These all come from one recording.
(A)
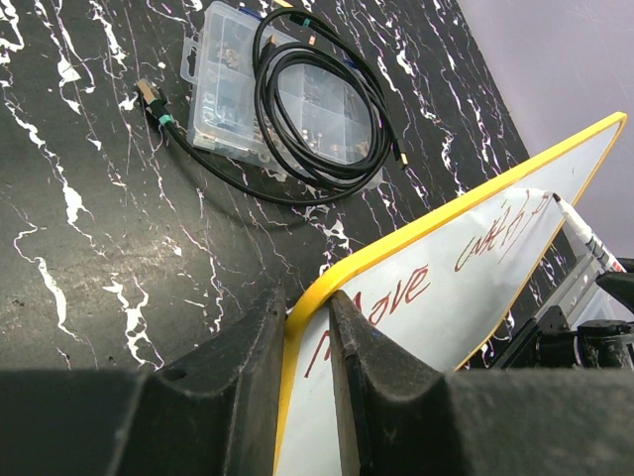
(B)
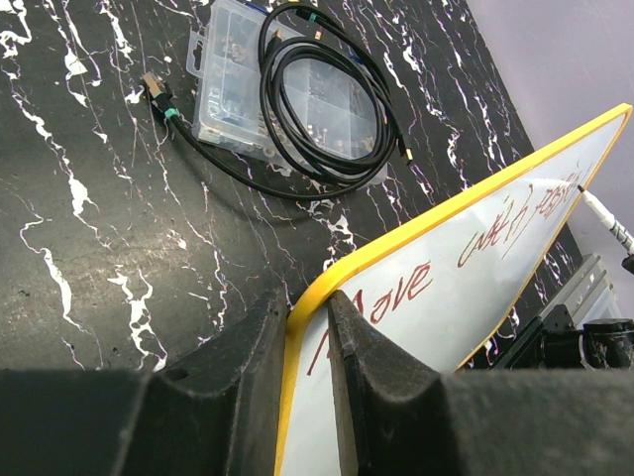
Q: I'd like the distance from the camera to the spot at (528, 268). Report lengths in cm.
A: 38.7
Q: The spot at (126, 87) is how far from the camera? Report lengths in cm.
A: 35.7
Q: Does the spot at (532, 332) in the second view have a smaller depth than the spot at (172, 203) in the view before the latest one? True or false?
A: False
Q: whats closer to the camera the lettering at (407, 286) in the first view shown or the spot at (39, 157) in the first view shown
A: lettering at (407, 286) in the first view shown
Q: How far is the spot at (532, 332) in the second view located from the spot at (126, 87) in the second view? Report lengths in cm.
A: 58.1
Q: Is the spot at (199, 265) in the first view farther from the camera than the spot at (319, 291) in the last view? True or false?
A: True
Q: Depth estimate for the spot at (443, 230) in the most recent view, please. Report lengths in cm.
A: 19.0
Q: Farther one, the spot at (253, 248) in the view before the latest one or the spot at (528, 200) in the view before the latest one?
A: spot at (253, 248) in the view before the latest one
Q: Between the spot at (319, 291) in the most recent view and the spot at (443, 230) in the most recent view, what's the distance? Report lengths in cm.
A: 7.7
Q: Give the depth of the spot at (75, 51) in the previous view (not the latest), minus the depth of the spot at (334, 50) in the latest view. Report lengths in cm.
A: -8.2
